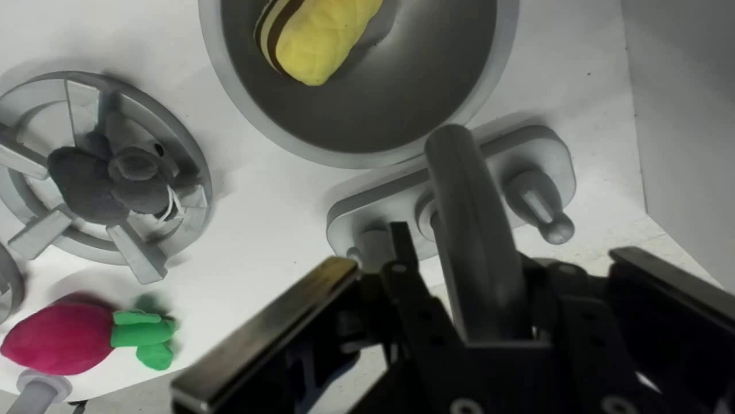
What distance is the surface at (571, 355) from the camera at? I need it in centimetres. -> Looks like 8.2 centimetres.
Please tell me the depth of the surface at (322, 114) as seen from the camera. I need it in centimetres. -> 26.5 centimetres from the camera.
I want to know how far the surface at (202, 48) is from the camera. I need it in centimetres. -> I'd say 24.4 centimetres.
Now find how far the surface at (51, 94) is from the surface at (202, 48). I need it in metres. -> About 0.092 metres, straight-line.
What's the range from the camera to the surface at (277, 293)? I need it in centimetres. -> Its depth is about 35.3 centimetres.
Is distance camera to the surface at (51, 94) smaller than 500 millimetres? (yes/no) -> Yes.
